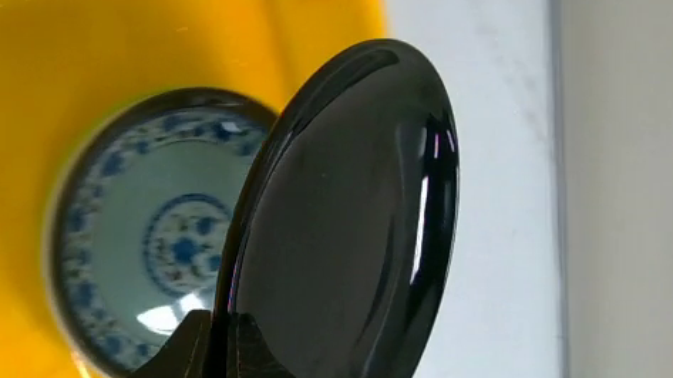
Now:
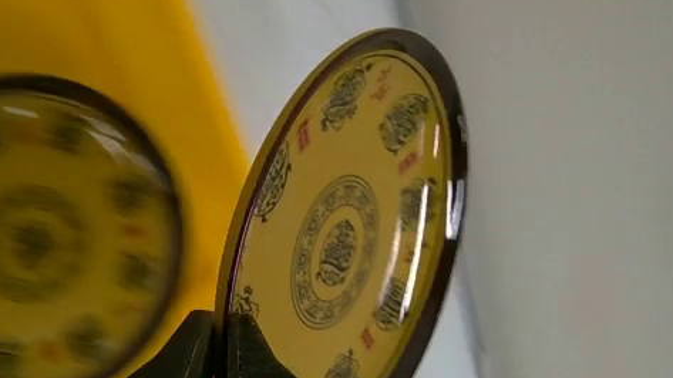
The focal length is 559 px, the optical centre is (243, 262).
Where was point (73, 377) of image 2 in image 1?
hidden
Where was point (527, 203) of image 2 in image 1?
[652, 248]
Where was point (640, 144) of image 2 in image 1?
out of view
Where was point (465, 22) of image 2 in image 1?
[622, 52]
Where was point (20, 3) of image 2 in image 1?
[208, 2]
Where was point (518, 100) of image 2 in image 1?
[666, 140]
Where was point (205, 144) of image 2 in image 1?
hidden
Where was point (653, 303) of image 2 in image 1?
out of view
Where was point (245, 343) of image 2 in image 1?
on the gripper
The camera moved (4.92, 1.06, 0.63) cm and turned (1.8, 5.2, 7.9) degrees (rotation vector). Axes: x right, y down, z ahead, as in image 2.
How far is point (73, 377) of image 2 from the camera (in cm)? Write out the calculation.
Match in image 1: hidden, so can't triangulate
Depth by eye: about 26.8 cm
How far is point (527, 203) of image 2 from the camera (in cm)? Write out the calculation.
Match in image 1: (652, 248)
Lens distortion: too large to triangulate
Depth by eye: about 50.8 cm
